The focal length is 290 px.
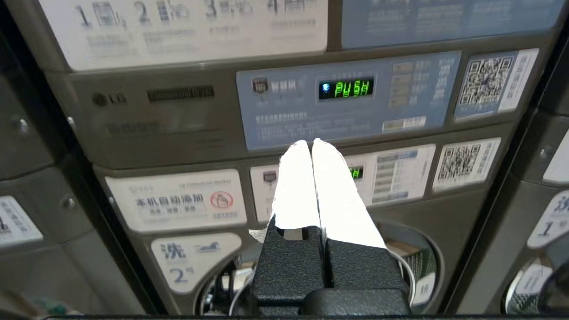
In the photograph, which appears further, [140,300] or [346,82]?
[140,300]

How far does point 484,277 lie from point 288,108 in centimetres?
65.7

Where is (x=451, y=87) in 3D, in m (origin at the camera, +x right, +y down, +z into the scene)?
(0.222, -0.096, 0.390)

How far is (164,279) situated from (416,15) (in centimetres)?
56.6

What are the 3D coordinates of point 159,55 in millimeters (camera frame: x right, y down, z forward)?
(-135, -112, 321)

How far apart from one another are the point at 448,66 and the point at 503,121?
0.155 meters

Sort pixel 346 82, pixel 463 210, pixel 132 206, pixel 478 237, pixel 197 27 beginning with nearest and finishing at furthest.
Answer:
pixel 197 27
pixel 346 82
pixel 132 206
pixel 463 210
pixel 478 237

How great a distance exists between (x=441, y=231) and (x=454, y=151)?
191 mm

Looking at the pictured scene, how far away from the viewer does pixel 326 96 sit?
0.366m

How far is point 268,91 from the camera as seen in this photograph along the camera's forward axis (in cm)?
35.3

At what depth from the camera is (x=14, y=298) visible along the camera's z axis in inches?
20.29

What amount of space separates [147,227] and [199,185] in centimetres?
12.2

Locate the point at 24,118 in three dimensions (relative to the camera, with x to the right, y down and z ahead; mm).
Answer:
(-335, -53, 383)

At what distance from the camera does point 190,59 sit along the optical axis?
32.5cm

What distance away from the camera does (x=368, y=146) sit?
0.417m

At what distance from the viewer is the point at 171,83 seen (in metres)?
0.338

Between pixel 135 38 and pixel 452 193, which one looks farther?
pixel 452 193

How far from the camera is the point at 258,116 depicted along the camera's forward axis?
370mm

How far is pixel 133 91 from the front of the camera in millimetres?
341

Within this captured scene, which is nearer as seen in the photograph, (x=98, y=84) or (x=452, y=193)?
(x=98, y=84)

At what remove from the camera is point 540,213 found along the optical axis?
0.555 m

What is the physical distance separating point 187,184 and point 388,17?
13.05 inches

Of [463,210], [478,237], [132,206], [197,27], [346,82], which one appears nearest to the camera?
[197,27]
